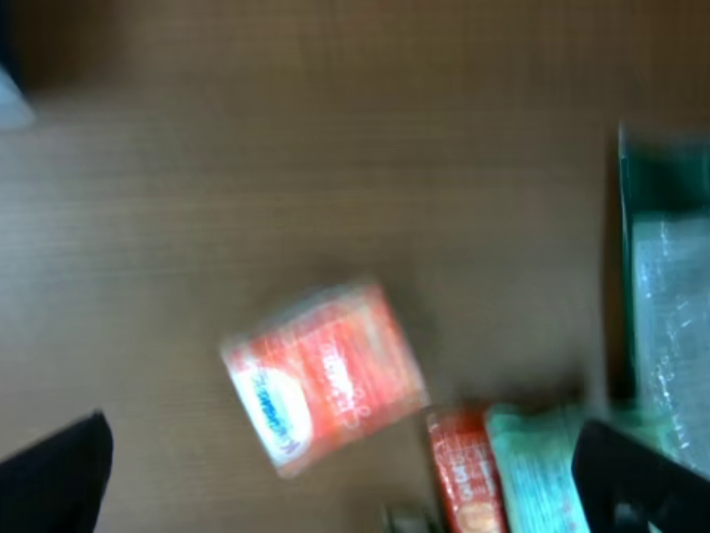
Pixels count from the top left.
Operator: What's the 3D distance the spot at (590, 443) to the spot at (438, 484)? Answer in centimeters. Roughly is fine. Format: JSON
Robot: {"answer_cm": 17}
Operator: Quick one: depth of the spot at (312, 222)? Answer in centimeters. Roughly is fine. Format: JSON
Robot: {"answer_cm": 22}
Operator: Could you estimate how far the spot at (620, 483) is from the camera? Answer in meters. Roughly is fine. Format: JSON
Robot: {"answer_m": 0.08}
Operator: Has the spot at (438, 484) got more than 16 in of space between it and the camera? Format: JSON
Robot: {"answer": false}
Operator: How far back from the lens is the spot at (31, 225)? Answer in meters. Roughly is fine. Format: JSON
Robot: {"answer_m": 0.21}
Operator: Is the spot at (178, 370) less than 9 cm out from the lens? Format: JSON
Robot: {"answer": false}
